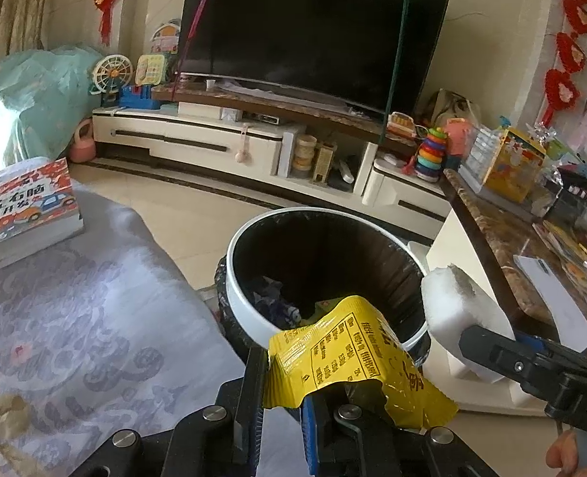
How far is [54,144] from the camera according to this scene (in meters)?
1.111

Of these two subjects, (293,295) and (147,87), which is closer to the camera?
(293,295)

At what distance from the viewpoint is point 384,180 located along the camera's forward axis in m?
1.169

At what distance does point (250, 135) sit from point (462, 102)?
102.7 cm

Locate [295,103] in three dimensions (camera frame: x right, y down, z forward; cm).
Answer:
(1.3, -57.5, 119.0)

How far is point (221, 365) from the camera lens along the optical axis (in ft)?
0.602

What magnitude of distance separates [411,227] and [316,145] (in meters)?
0.534

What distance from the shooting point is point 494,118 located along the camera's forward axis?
1.239m

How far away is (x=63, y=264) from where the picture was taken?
22.3 centimetres

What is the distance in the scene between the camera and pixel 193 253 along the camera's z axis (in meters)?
0.963

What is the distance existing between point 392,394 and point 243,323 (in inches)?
6.11

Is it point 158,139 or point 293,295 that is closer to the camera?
point 293,295

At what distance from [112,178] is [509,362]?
1558 mm

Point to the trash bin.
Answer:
(243, 294)

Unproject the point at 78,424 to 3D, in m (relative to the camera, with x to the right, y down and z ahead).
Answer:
(-0.135, 0.109, 0.124)

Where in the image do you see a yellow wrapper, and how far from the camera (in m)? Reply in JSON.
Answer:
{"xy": [347, 355], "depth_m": 0.086}

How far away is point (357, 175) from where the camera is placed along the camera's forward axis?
1289 millimetres

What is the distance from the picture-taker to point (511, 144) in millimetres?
627

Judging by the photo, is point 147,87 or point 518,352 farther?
point 147,87
